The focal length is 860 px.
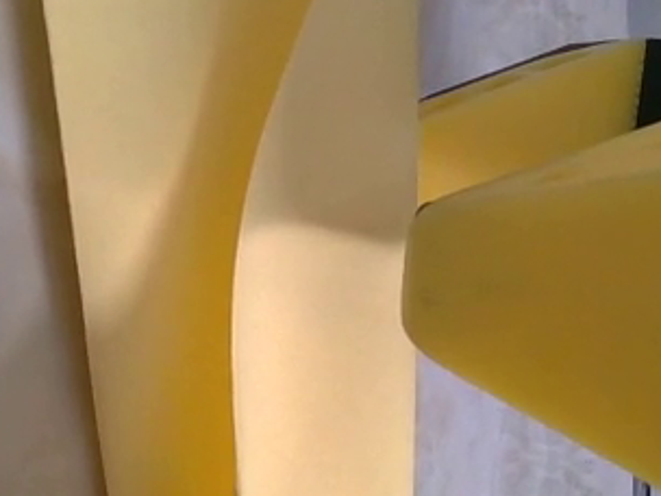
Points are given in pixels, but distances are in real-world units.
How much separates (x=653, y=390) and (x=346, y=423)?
0.159ft

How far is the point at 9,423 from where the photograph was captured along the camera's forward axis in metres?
0.080

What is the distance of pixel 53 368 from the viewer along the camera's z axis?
85 millimetres

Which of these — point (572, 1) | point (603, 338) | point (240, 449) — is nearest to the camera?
point (603, 338)

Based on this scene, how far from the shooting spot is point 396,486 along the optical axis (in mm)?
127

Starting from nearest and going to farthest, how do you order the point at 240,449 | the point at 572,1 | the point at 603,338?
the point at 603,338, the point at 240,449, the point at 572,1

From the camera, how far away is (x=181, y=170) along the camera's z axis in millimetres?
95

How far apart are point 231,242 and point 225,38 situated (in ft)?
0.078

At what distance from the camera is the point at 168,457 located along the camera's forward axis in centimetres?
9.5

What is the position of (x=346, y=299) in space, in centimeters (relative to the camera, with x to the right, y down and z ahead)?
(0.2, 0.7, 11.4)

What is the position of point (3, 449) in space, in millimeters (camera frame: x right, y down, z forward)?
(-31, 19, 79)

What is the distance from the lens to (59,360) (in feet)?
0.282

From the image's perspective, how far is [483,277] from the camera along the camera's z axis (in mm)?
84

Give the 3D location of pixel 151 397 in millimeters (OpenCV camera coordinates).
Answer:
(-20, 17, 93)

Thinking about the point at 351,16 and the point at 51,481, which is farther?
the point at 351,16

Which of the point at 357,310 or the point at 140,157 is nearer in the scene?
the point at 140,157

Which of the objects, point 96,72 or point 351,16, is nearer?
point 96,72

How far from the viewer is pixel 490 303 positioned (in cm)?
8.4

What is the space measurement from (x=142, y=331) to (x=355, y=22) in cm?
5.1

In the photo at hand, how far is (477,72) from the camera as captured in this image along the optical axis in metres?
0.224

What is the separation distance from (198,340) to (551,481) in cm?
25.9

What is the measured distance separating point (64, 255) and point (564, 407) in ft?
0.168

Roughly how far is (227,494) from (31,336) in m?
0.033
